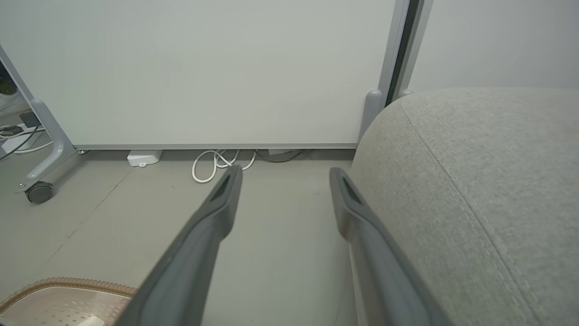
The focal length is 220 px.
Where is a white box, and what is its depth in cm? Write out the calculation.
Position in the image: (144, 157)
Opposite edges: (127, 159), (159, 158)
Apparent span = √((159 - 127)² + (159 - 158)²) = 32 px
True span ≈ 10.0 cm
Distance from the camera = focal length × true span / apparent span = 220 × 10.0 / 32 = 68.8 cm
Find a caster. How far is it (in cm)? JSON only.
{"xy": [38, 192], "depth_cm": 60.6}
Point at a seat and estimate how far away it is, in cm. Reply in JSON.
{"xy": [474, 180], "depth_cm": 15.9}
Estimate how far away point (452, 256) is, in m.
0.140
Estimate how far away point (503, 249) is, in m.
0.121
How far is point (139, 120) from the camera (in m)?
0.648
